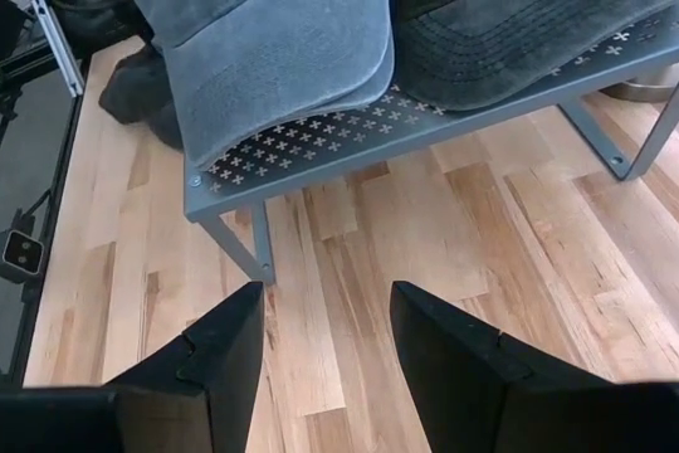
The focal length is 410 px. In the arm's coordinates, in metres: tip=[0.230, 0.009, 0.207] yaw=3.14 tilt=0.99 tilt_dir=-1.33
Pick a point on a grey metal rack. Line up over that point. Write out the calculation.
Grey metal rack: at (413, 113)
Going straight down, the gripper lands at: (416, 418)
Offset right in the image ≈ 0.036 m
Offset up in the image ≈ 0.145 m
Image right, in the arm's axes = (cos(yaw), sin(yaw)) = (cos(3.14), sin(3.14)) = (-1.000, 0.002)
Image up, in the arm's axes = (-sin(yaw), cos(yaw)) = (-0.002, -1.000)
Move = offset right · image right + offset up · image up = 0.036 · (-1.000, 0.002) + 0.145 · (-0.002, -1.000) = (-0.036, -0.145) m
New position = tip + move = (0.230, 0.009) + (-0.036, -0.145) = (0.194, -0.136) m
Length of the move = √((-0.036)² + (-0.145)²) = 0.149 m
Lined up to begin with (within 0.02 m)? 0.149 ≥ 0.02, so no
